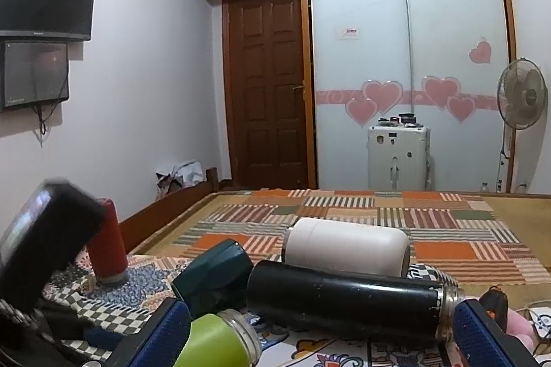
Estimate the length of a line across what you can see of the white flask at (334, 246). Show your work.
Actual size ~ 14.2 cm
Opposite edges: (285, 240), (410, 256)
Apparent size = sqrt((410 - 285)**2 + (256 - 240)**2) = 126 px
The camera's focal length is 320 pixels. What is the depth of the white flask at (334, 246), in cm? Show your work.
Distance from the camera = focal length * actual size / apparent size = 320 * 14.2 / 126 = 36.1 cm
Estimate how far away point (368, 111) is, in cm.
211.6
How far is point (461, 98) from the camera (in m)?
1.959
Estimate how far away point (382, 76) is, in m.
2.014
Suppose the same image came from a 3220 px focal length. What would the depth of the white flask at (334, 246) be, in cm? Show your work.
Distance from the camera = focal length * actual size / apparent size = 3220 * 14.2 / 126 = 362.9 cm
